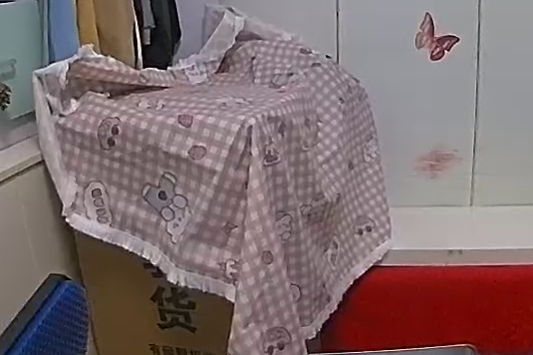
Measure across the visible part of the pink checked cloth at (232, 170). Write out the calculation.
Physical size: about 73.6 cm
Edges: (123, 63), (349, 285)
Size in pixels = sqrt((349 - 123)^2 + (285 - 63)^2) = 317 px
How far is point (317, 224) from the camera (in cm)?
130.9
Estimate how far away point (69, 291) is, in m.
0.104
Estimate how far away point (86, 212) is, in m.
1.115
